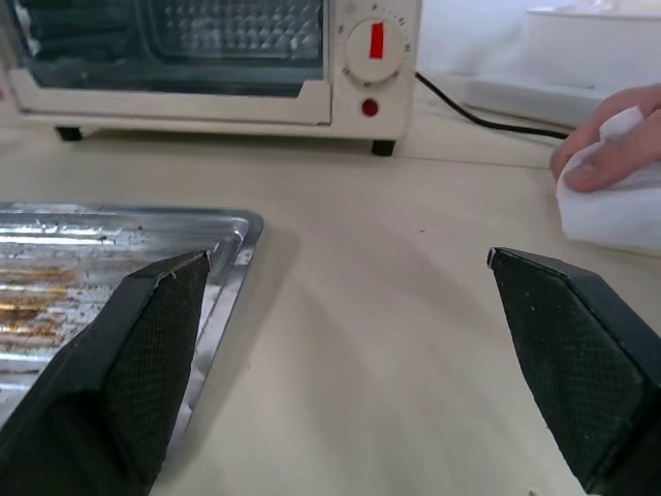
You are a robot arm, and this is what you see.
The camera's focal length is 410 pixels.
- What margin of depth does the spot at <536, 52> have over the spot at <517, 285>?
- 41.4 cm
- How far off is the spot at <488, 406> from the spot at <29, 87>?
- 37.7 cm
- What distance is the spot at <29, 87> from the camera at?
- 31.0 cm
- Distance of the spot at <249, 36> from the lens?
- 43.4 cm
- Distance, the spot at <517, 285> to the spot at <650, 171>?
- 17.0 cm
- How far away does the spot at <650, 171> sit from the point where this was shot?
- 19.9 cm
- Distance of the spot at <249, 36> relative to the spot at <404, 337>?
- 39.2 cm
